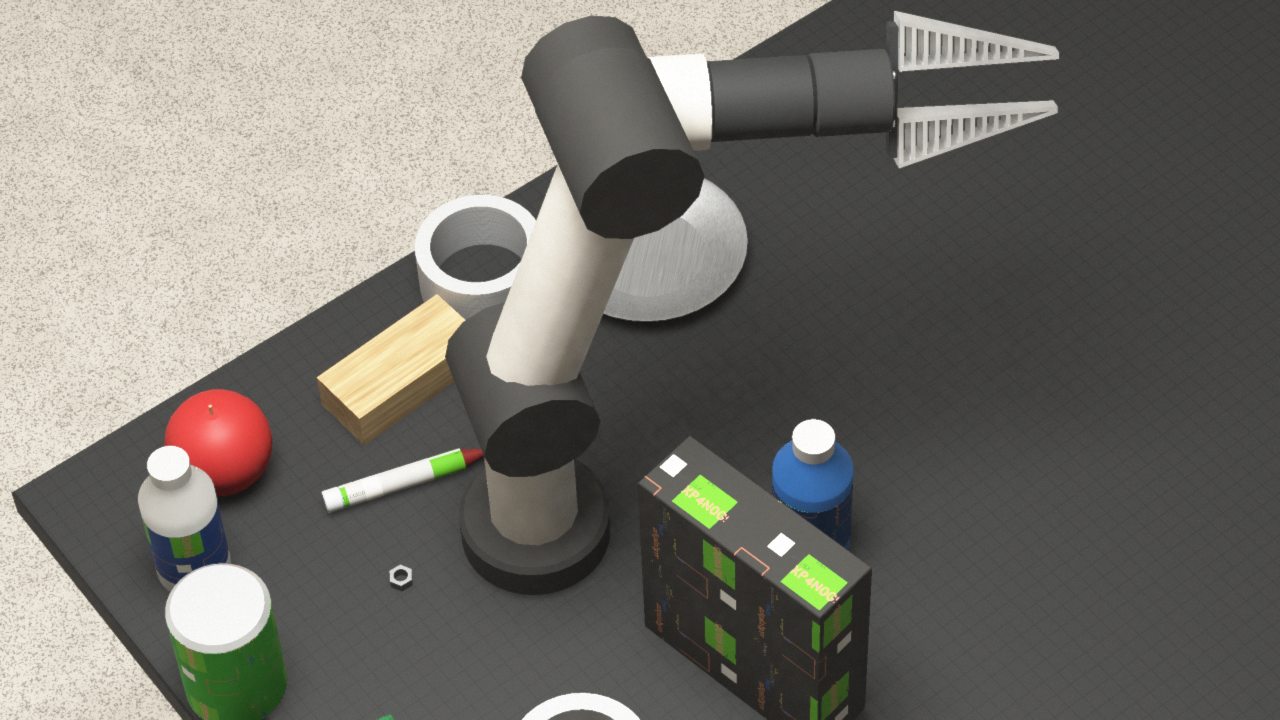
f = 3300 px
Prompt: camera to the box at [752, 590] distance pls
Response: 2.25 meters or so.

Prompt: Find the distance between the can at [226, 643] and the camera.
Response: Somewhere near 2.29 meters.

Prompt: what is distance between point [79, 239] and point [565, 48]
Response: Close to 1.53 meters.

